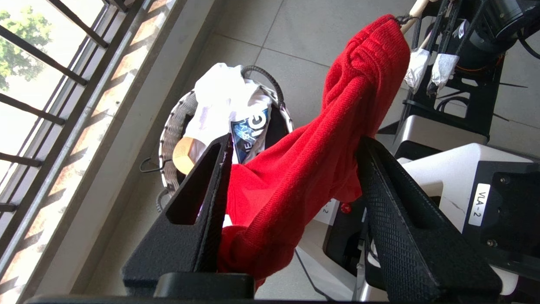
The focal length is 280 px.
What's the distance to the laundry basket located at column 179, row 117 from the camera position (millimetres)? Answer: 785 mm
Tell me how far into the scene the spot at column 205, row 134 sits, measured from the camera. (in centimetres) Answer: 74 cm
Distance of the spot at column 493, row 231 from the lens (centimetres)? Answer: 25 cm
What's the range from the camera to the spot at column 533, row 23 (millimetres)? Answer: 415 mm
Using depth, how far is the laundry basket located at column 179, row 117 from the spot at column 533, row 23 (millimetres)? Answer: 747 mm
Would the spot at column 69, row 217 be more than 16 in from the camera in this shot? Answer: yes
